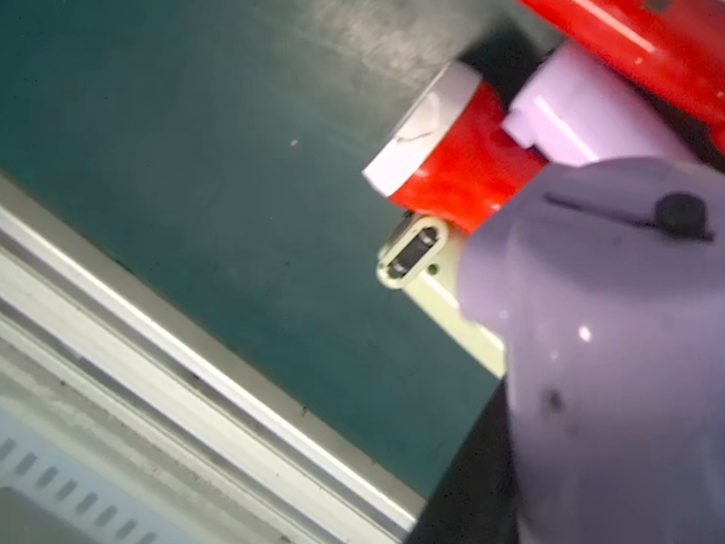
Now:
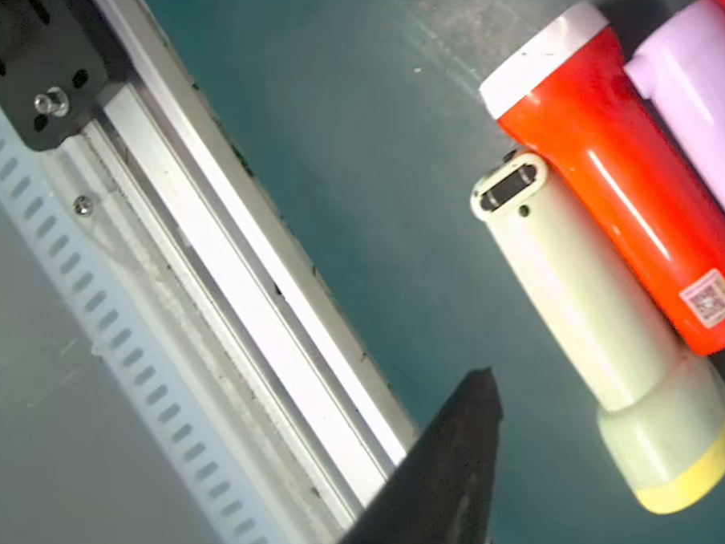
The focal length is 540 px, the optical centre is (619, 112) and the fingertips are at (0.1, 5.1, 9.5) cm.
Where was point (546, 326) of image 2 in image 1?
[477, 361]
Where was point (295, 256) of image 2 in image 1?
[207, 340]
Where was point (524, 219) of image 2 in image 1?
[435, 276]
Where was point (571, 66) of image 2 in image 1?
[452, 135]
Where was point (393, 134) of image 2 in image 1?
[283, 207]
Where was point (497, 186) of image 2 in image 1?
[401, 254]
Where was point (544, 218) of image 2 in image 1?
[454, 272]
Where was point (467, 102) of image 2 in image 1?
[355, 163]
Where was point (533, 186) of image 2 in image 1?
[437, 245]
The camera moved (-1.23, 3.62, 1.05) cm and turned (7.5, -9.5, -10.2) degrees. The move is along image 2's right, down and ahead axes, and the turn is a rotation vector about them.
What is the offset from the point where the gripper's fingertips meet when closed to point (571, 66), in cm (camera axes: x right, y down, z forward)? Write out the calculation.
In image 1: (452, 135)
Lens distortion: small
Corrected for the turn = (452, 135) rotated by (-7.5, 9.5, 10.2) degrees = (537, 183)
Shift in y = 183 - 66 = 117 px
Pixels from centre = 183 - 112 = 71 px
Depth = (focal length · move down - pixels from centre · move ahead) / shift = (540 · 3.62 - 71 · 1.05) / 117 = (1954.8 - 74.55) / 117 = 1880.25 / 117 = 16.1 cm
Right of the camera = (x - centre x) · depth / focal length = (571 - 619) · 16.1 / 540 = -1.4 cm
Down from the camera = (y - centre y) · depth / focal length = (66 - 112) · 16.1 / 540 = -1.4 cm
Offset = (right, down, depth) - fingertips = (-1.4, -1.4, 16.1) - (0.1, 5.1, 9.5) = (-1.5, -6.5, 6.6) cm
Between the fingers? no
